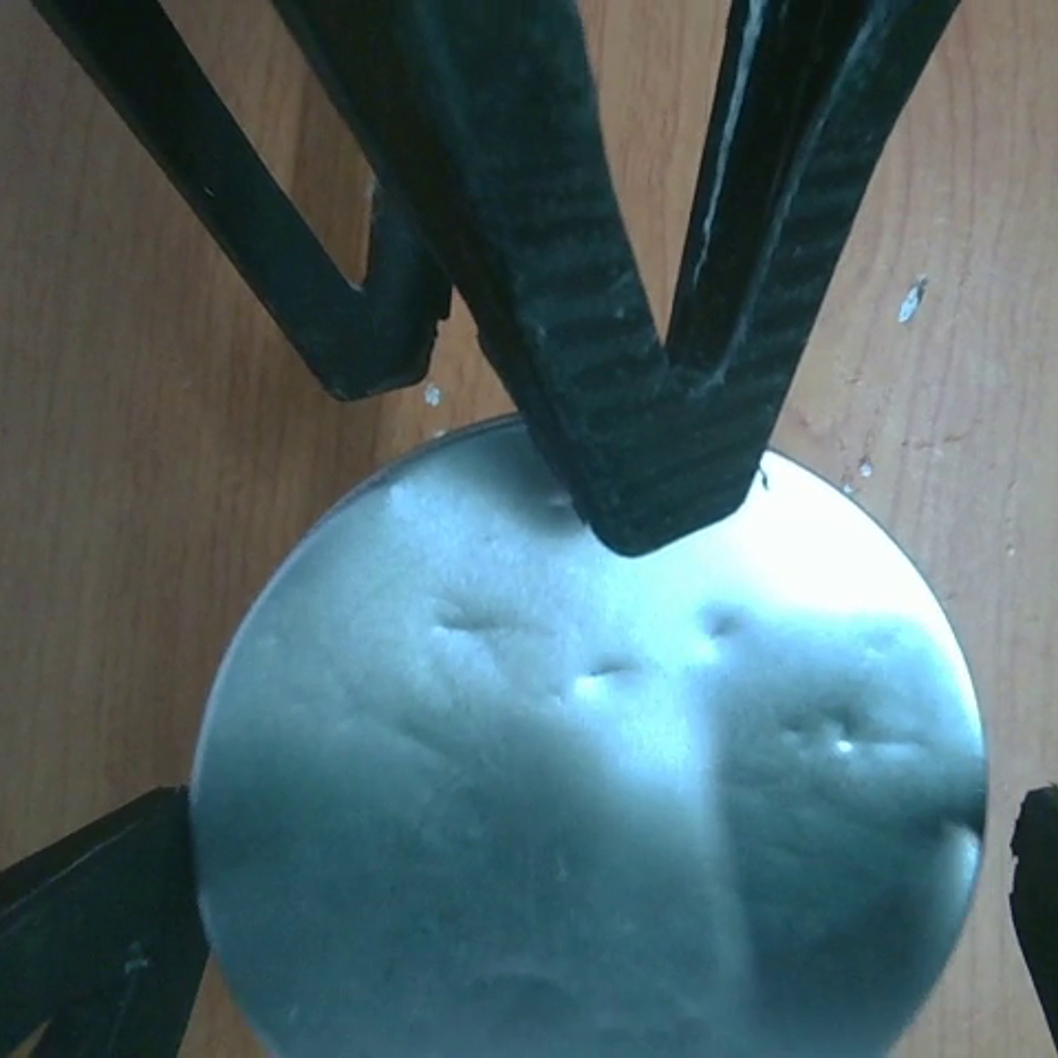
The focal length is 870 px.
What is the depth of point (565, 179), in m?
0.053
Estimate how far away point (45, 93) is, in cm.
15.8
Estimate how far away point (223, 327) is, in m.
0.158
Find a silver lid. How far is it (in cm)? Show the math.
Position in the image: (543, 794)
Edge pixels: (201, 738), (979, 738)
Size in the image = 979 - 201 = 778 px
Actual size ≈ 7.8 cm
Distance = focal length × actual size / size in the image = 870 × 7.8 / 778 = 8.7 cm
